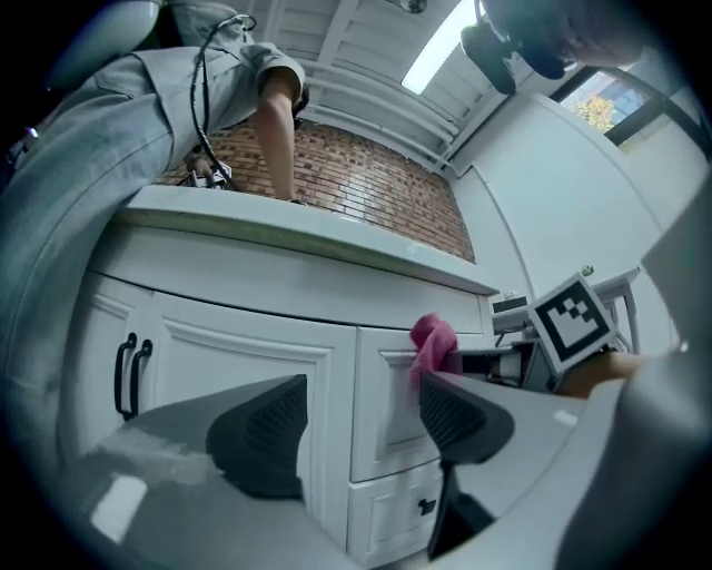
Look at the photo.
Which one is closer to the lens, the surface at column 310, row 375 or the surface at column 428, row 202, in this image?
The surface at column 310, row 375, by the look of it.
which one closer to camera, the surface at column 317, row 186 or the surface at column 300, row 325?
It's the surface at column 300, row 325.
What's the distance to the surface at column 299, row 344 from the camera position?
It's about 191 millimeters away.
